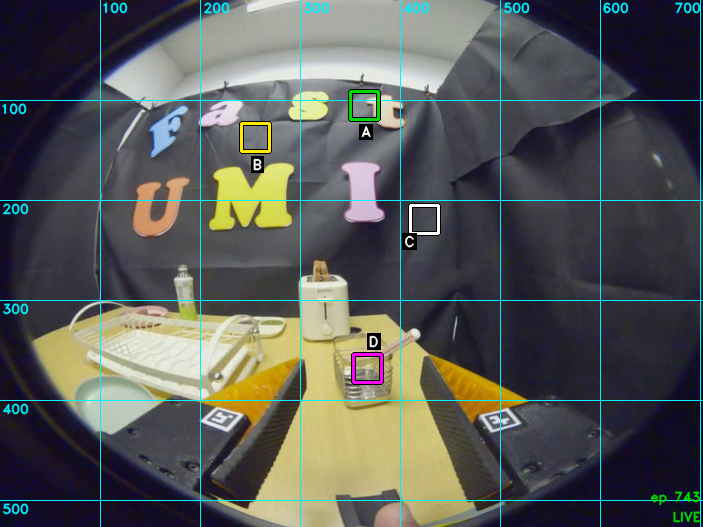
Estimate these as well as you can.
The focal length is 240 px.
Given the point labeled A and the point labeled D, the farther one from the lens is the point labeled A.
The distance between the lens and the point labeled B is 85.3 centimeters.
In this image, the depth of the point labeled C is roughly 96.4 centimeters.
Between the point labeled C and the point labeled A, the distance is 76.9 centimeters.
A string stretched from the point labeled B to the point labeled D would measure 109.4 centimeters.
